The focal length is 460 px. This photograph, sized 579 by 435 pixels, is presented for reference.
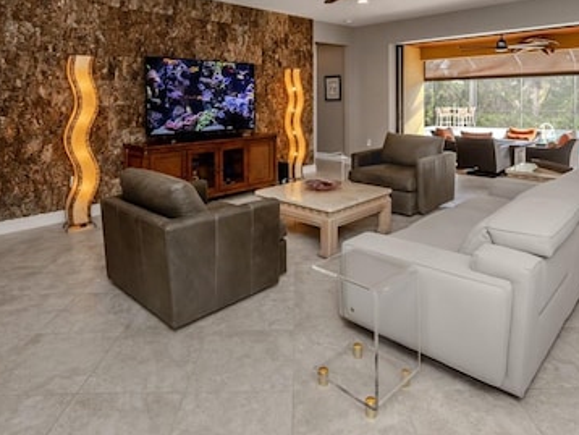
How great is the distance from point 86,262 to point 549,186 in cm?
321

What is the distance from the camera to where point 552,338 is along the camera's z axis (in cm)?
241

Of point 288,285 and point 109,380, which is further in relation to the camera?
point 288,285

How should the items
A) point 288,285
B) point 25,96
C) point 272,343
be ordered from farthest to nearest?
1. point 25,96
2. point 288,285
3. point 272,343

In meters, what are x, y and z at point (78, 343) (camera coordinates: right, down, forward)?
(-1.11, 0.64, 2.42)

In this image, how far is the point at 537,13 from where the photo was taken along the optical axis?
5985 millimetres

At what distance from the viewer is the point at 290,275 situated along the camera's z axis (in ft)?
11.1

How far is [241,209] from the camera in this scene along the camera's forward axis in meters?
2.77

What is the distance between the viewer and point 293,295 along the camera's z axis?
10.0 feet

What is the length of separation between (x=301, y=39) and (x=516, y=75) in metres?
4.42

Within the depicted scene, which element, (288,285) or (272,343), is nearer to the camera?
(272,343)

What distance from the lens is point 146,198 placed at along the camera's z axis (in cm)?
264

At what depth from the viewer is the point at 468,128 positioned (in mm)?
10067

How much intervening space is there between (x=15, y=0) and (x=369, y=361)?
171 inches

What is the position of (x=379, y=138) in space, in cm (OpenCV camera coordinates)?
(153, -143, 808)

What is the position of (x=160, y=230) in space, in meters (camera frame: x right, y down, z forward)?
(-0.69, 0.06, 2.41)

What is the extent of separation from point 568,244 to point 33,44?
4.58 meters

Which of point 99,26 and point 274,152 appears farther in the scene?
point 274,152

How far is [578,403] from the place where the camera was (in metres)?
2.12

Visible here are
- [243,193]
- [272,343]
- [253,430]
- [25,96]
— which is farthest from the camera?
[243,193]

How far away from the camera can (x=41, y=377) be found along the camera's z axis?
7.01 feet

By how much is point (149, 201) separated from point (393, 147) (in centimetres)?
346

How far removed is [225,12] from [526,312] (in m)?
5.30
